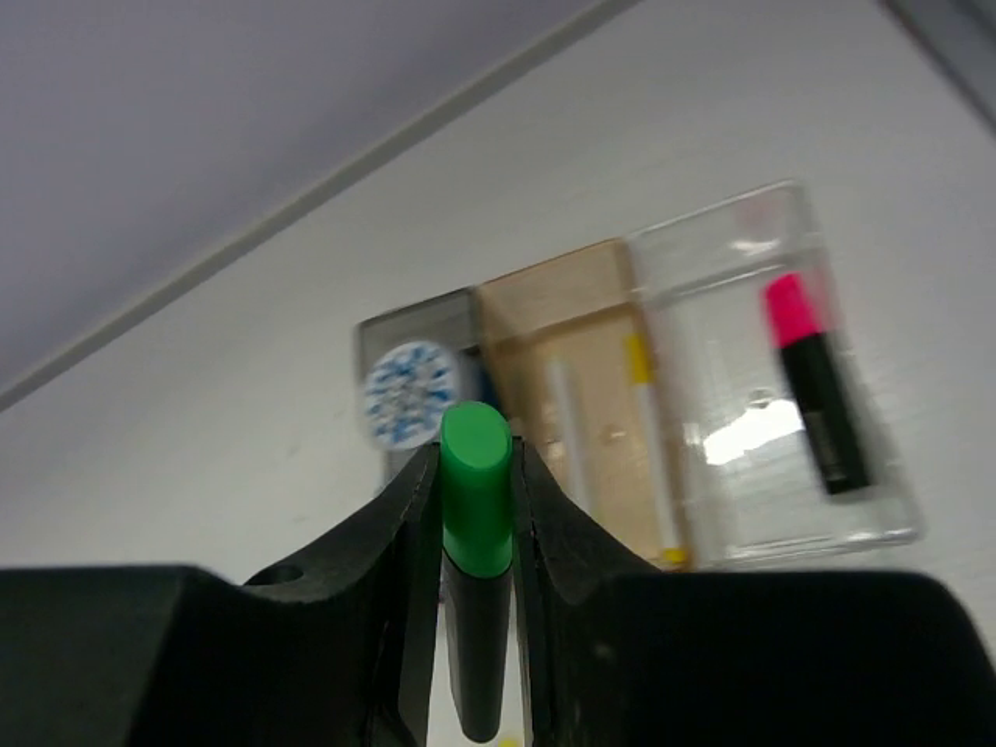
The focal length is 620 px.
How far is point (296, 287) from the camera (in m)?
0.488
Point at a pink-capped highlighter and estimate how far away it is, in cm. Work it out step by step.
Pixel: (813, 382)
Opposite edges: (780, 278), (850, 490)
Size in pixels = √((850 - 780)² + (490 - 278)²) = 223 px
True size ≈ 10.6 cm
Depth = focal length × true size / size in pixels = 620 × 10.6 / 223 = 29.5 cm
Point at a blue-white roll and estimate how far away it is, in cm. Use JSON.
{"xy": [408, 391], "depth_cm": 31.7}
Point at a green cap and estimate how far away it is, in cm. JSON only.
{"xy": [475, 515], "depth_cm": 13.1}
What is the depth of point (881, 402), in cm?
28.6
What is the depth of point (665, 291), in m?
0.349
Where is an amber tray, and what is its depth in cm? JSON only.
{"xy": [599, 280], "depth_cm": 33.2}
